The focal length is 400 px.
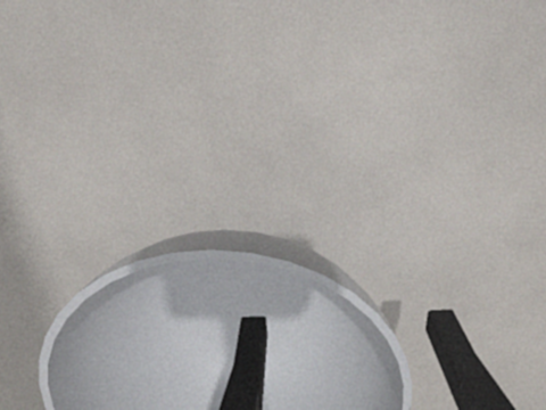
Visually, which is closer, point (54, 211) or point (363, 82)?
point (363, 82)

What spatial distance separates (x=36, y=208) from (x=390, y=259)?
157 millimetres

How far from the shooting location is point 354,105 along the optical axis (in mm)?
153

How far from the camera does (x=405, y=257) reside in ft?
0.59

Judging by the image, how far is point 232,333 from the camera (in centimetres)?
19.9

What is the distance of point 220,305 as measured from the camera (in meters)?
0.19

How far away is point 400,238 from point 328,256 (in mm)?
33

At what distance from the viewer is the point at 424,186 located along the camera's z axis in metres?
0.17

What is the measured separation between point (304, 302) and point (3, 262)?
0.14 m

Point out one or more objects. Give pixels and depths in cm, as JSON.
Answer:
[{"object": "bowl", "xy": [195, 325], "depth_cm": 19.8}]

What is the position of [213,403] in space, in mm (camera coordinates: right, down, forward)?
(-29, 99, 202)

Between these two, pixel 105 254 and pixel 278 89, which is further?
pixel 105 254

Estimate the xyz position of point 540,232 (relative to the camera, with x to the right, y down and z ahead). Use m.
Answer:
(0.118, 0.012, 0.172)

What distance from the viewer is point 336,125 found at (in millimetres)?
157

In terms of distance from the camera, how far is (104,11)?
14.4 centimetres

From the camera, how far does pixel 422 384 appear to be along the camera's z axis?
214mm

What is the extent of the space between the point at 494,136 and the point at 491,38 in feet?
0.12

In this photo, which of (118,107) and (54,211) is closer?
(118,107)
